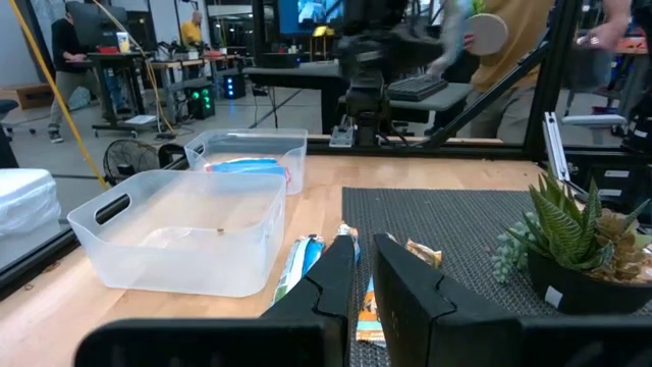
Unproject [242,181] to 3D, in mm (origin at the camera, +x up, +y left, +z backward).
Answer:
(7, 115, -443)

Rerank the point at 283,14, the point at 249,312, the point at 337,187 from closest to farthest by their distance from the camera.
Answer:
the point at 249,312
the point at 337,187
the point at 283,14

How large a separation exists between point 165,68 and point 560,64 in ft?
13.03

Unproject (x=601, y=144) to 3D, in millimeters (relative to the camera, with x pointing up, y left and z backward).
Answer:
(97, -614, -734)

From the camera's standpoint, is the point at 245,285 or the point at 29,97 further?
the point at 29,97

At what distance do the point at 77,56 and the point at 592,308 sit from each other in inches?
178.49

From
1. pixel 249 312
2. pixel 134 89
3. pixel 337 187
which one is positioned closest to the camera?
pixel 249 312

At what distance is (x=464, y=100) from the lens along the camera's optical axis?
1.15 m

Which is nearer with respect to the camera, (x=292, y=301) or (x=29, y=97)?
(x=292, y=301)

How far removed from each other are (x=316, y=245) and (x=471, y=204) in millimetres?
277

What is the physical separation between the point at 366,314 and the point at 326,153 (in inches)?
19.25

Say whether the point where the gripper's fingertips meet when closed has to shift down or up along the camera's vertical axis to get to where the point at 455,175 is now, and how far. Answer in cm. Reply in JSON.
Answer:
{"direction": "up", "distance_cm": 4.1}

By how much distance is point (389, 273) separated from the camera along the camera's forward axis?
83 millimetres

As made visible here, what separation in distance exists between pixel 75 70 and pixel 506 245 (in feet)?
14.71

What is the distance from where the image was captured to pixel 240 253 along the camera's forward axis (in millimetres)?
314

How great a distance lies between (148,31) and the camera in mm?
3958

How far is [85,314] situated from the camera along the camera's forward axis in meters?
0.31

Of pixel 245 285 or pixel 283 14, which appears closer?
pixel 245 285

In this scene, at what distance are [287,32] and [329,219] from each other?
914 mm

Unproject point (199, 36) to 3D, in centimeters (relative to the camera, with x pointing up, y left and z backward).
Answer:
(190.9, 163.6, -413.5)

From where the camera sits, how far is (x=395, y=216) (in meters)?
0.49

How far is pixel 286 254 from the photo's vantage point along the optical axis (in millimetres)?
404

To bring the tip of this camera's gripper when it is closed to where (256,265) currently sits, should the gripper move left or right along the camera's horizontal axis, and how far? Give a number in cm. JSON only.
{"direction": "left", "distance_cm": 8.2}

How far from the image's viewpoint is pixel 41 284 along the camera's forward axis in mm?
349

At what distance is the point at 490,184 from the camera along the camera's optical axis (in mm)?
594

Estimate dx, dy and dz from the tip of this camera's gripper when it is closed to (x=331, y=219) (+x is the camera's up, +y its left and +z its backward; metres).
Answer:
(-0.028, 0.006, -0.370)

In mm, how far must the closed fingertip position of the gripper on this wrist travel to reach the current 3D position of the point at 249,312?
247
